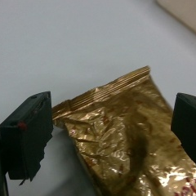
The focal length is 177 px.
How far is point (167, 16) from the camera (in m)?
0.243
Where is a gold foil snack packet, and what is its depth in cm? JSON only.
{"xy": [127, 135], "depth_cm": 9.6}
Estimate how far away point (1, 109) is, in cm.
12.7
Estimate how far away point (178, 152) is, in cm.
9.4
